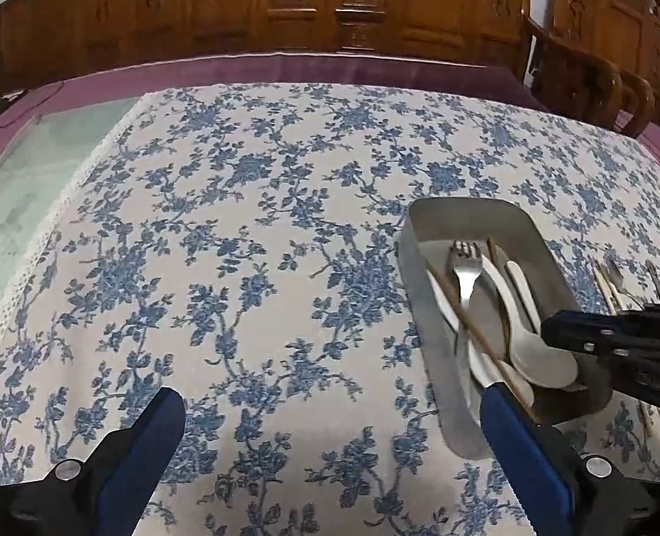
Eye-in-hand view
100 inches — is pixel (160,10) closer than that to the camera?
yes
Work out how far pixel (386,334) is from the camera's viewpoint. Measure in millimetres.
about 289 millimetres
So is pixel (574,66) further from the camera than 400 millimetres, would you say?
yes
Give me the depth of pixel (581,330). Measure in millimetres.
about 185 millimetres
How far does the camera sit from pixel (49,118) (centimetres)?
about 57.4 centimetres
